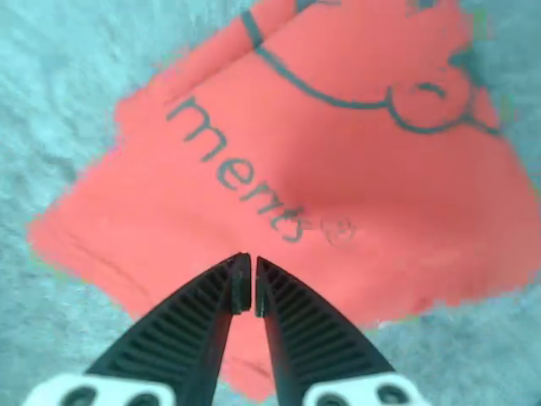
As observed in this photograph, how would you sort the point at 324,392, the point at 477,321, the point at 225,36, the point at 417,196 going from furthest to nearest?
the point at 477,321 > the point at 417,196 > the point at 225,36 > the point at 324,392

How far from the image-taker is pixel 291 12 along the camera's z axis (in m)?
0.137

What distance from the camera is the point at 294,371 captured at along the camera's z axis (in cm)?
8.2

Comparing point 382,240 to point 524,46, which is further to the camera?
point 382,240

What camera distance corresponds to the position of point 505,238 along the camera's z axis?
0.176m

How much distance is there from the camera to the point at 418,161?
16.0 centimetres

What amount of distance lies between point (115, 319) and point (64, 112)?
110mm

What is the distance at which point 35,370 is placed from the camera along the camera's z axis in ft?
0.729

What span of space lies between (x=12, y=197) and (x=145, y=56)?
92 mm

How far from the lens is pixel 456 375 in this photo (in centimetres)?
21.9

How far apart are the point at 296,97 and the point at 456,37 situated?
0.062 metres

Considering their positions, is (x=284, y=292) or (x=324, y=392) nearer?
(x=324, y=392)

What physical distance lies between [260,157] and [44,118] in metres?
0.090

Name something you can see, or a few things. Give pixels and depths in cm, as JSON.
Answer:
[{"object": "red shirt", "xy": [338, 151], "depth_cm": 15.8}]

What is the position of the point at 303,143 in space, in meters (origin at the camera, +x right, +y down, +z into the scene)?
(0.010, -0.025, 0.157)

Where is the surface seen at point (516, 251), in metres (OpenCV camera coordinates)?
(0.112, 0.023, 0.180)

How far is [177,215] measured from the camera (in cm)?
17.4

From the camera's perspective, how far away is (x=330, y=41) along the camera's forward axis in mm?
140
